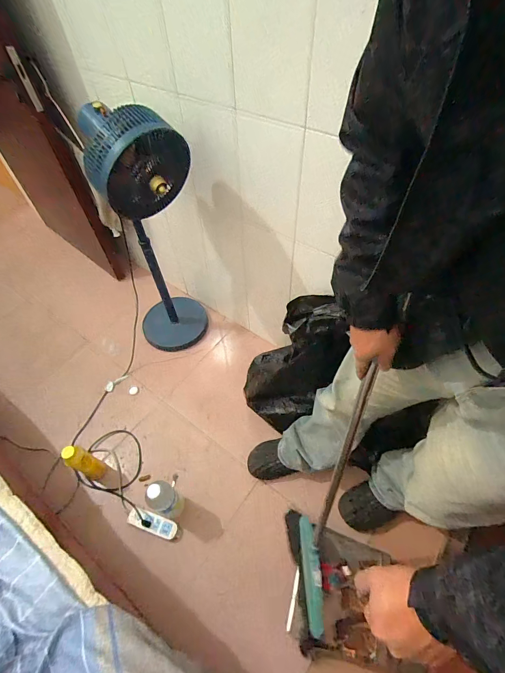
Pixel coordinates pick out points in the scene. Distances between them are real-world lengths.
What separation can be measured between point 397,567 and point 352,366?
37.3 centimetres

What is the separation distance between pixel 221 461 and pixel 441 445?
28.80 inches

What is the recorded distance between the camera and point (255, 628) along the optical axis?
86.8cm

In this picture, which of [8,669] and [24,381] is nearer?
[8,669]

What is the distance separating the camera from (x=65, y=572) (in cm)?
62.3

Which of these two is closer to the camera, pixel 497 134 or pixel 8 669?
pixel 497 134

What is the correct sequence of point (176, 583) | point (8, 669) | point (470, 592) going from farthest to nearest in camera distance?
1. point (176, 583)
2. point (8, 669)
3. point (470, 592)

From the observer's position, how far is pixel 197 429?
1.21 meters

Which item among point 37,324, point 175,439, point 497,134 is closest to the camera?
point 497,134

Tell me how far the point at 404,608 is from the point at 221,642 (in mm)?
698

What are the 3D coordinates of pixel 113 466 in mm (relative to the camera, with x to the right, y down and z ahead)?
(-482, 451, 1123)

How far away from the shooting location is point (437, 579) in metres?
0.36

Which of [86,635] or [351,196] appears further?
[86,635]

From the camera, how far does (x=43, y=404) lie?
1.21m

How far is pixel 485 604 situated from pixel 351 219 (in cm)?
42.8

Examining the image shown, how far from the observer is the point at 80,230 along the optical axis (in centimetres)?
166.6

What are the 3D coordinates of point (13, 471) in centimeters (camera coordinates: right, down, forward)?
(-75.3, 42.6, 101.9)

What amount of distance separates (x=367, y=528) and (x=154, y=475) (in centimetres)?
69.7

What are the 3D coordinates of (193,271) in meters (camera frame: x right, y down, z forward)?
(-0.263, -0.286, 1.432)

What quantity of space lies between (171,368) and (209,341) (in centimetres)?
19.9

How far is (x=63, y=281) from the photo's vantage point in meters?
1.64

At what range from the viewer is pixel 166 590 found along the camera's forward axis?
907 mm

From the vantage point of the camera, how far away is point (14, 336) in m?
1.39
